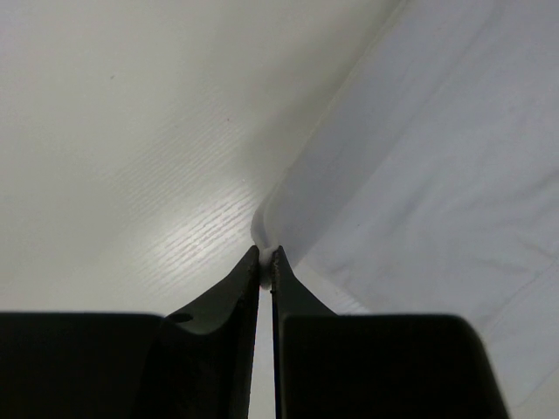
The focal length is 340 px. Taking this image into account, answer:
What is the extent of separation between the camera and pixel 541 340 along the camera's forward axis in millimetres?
267

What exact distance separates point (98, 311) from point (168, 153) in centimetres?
13.9

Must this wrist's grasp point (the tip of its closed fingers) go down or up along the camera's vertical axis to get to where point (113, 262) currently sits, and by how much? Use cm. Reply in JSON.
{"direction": "down", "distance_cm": 2.1}

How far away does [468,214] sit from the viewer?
24.9cm

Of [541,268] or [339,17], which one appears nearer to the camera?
[339,17]

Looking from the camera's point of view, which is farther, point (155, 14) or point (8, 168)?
point (8, 168)

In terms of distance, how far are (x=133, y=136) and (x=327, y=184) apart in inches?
5.70

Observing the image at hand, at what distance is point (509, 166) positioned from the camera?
9.56 inches

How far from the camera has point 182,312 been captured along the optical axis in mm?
79

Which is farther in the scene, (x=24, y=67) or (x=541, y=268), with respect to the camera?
(x=541, y=268)

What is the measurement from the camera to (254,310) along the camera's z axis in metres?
0.090

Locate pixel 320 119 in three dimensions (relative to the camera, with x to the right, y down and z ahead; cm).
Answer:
(2.9, -6.6, 24.2)

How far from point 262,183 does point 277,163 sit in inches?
0.71

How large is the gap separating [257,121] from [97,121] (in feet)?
0.374

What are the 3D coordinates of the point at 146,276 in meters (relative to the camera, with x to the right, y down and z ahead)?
(-0.103, 0.049, 0.264)

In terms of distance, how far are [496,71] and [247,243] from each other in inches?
8.35

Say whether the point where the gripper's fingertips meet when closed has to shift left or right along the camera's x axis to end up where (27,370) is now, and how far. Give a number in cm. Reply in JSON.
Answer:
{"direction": "left", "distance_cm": 1.7}

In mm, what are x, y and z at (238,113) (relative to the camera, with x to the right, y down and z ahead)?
(-29, -70, 240)

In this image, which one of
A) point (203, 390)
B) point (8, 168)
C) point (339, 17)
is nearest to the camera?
point (203, 390)

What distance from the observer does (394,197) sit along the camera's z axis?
0.819ft

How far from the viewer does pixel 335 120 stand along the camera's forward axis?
24.7 cm

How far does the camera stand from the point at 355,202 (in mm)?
258

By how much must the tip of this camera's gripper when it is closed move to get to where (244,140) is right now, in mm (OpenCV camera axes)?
(-19, -68, 94)

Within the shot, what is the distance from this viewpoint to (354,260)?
25.9 centimetres

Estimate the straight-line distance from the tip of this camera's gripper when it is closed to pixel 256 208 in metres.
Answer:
0.106

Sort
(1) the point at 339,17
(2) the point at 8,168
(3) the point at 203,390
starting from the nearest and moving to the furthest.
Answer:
1. (3) the point at 203,390
2. (1) the point at 339,17
3. (2) the point at 8,168

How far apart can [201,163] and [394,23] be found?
164mm
